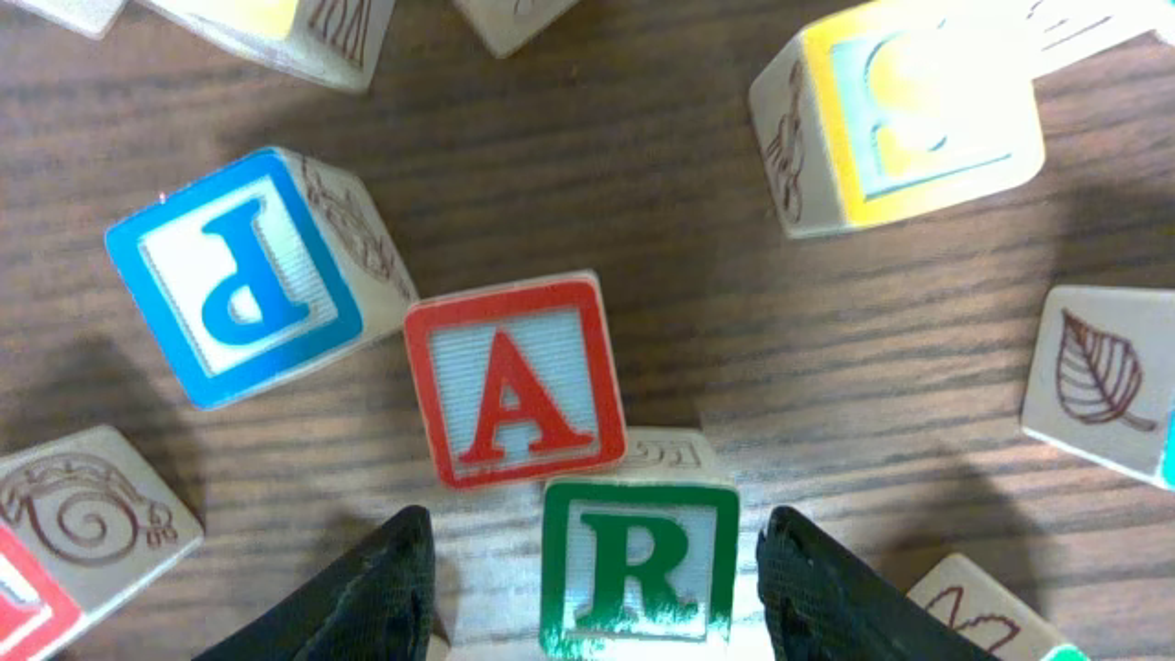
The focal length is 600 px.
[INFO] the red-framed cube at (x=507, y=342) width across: 2.9 cm.
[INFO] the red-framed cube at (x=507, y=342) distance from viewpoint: 8.7 cm.
